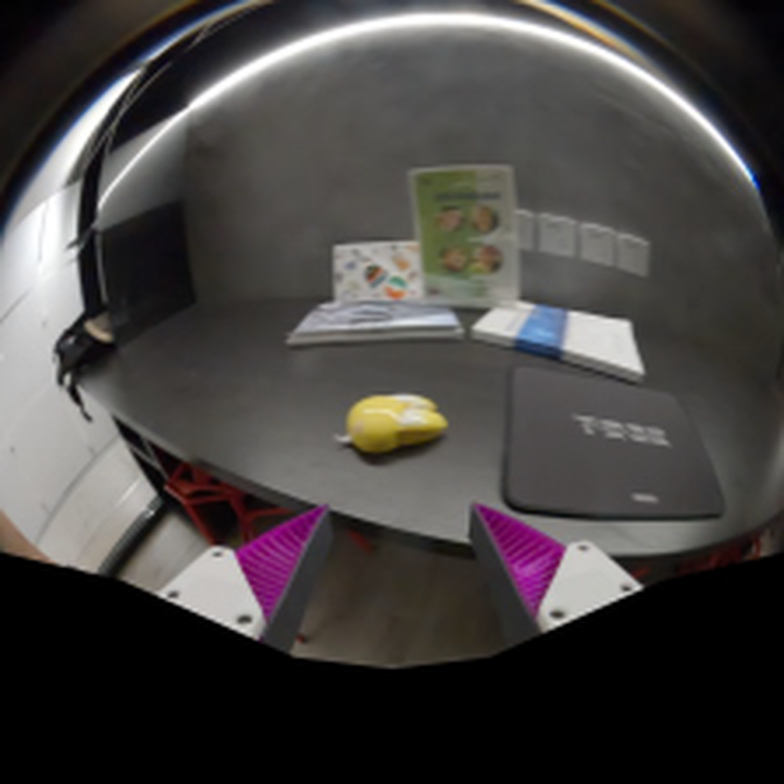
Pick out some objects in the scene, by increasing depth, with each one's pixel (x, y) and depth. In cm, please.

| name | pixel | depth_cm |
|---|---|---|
| black mouse pad | [579, 446] | 26.6 |
| yellow computer mouse | [376, 425] | 27.5 |
| white book with blue band | [603, 344] | 43.4 |
| white wall socket | [596, 243] | 51.5 |
| white wall socket | [558, 236] | 54.6 |
| white wall socket | [523, 222] | 55.9 |
| stack of magazines | [330, 323] | 57.5 |
| red metal chair | [194, 488] | 64.0 |
| white patterned card | [379, 271] | 69.5 |

